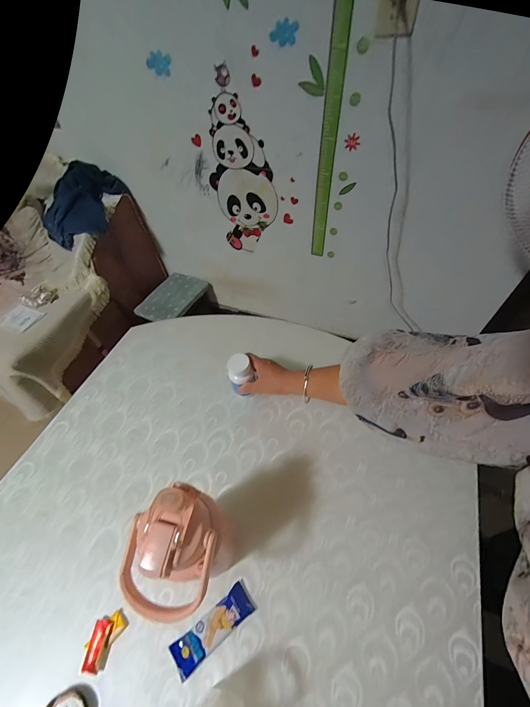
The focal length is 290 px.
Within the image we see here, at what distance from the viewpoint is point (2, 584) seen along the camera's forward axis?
0.48 m

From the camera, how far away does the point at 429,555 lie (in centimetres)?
45.6

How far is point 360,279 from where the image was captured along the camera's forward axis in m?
1.22

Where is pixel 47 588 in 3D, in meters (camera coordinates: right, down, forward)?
(-0.352, 0.382, 0.471)

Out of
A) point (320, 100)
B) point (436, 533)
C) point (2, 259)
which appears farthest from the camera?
point (2, 259)

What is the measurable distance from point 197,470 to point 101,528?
0.18 meters

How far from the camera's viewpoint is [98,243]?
49.82 inches

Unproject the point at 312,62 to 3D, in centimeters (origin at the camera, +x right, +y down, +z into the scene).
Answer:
(14.4, -87.0, 86.0)

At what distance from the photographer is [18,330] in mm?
1179

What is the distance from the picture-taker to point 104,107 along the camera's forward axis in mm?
1085

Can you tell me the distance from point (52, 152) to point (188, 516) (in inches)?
66.10

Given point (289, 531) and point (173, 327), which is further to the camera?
point (173, 327)

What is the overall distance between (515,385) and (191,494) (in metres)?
0.34

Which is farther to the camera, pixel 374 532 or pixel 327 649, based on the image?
pixel 374 532

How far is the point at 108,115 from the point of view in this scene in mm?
1102

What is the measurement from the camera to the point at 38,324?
121.3 cm

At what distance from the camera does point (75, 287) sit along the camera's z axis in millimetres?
1284

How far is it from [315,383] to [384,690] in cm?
41.2

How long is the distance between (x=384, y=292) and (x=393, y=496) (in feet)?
3.01

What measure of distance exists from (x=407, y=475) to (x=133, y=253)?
1.49 metres

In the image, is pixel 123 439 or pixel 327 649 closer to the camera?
pixel 327 649

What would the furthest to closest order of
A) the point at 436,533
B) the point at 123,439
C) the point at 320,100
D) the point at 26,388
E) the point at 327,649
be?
the point at 26,388 → the point at 320,100 → the point at 123,439 → the point at 436,533 → the point at 327,649

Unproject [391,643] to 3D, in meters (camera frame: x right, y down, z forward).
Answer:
(0.175, 0.402, 0.400)
